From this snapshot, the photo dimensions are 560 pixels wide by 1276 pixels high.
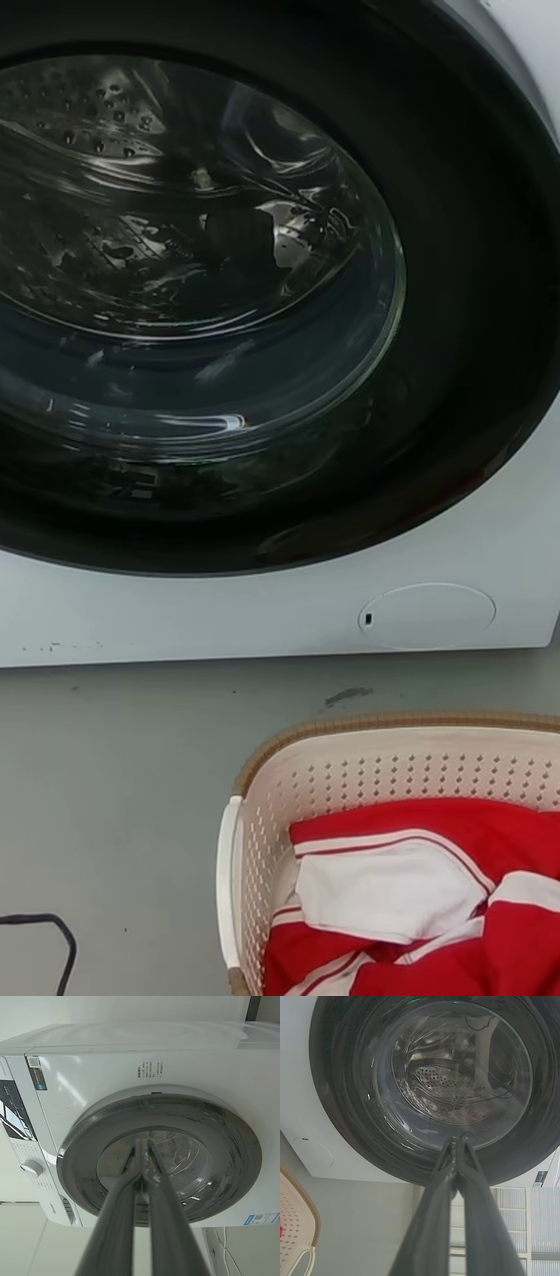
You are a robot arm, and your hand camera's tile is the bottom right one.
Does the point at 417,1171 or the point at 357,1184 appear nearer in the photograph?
the point at 417,1171

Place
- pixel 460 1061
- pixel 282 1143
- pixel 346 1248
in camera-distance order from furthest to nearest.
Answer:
pixel 346 1248 > pixel 282 1143 > pixel 460 1061

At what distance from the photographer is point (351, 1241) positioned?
93.1cm

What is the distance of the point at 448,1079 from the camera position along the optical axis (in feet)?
1.42

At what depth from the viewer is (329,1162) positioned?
0.62 m

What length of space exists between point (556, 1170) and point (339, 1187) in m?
0.80

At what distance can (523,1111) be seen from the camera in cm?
35.7

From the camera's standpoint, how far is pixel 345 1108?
1.408ft

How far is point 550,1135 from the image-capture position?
1.104 ft

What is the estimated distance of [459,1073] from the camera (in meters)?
0.42

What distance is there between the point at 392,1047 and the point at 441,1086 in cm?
13.2

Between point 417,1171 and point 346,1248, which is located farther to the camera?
point 346,1248

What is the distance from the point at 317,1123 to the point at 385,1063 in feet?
0.83

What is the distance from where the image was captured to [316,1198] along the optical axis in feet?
2.43

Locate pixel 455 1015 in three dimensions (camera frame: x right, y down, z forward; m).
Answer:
(0.061, -0.215, 0.325)

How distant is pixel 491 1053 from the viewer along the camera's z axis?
0.36 meters

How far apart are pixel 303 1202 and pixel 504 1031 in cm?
56.8

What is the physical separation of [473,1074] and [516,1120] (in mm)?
139

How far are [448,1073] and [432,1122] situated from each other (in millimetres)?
132

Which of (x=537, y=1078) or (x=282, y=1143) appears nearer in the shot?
(x=537, y=1078)

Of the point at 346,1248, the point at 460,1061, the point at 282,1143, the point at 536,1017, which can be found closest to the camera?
the point at 536,1017

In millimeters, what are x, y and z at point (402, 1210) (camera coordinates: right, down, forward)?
(-122, 544, 1468)

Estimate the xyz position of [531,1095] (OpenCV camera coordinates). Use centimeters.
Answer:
(21.3, -7.9, 33.3)
